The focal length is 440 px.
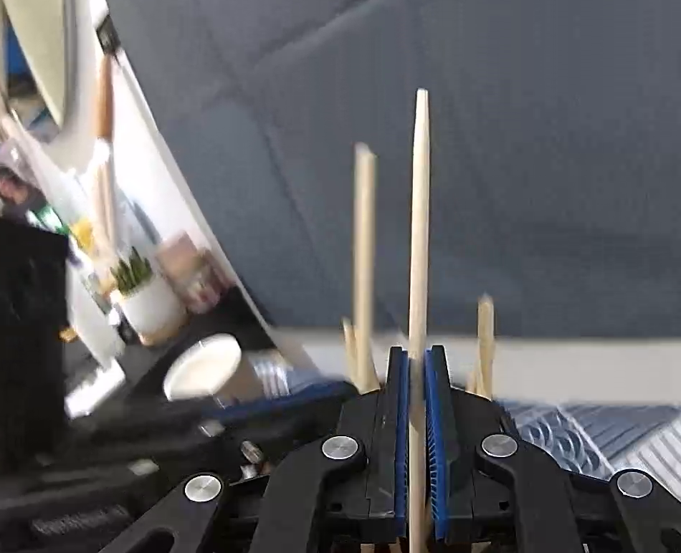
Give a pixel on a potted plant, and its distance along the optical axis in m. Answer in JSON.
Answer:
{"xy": [143, 291], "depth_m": 0.537}

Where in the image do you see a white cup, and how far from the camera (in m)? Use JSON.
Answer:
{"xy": [204, 367], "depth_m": 0.462}

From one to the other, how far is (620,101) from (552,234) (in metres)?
0.113

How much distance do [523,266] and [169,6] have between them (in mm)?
426

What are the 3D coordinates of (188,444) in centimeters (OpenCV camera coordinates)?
(-4.3, 4.6, 11.1)

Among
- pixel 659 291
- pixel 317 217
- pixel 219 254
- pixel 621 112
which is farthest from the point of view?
pixel 219 254

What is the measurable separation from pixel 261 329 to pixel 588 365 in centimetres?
45.0

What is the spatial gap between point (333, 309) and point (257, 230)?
0.409 feet

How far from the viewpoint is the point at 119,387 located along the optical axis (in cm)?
49.9

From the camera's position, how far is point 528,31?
21.6cm

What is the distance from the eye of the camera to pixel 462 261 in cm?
35.8

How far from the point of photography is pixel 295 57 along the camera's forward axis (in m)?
0.326

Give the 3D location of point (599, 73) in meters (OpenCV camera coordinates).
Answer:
(0.149, -0.119, 0.206)

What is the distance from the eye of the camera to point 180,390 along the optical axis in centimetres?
44.1

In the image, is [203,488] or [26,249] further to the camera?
[26,249]

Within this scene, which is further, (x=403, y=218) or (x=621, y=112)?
(x=403, y=218)

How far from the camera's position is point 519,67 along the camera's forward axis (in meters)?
0.234

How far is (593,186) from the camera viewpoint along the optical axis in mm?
252

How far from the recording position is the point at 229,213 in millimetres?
513
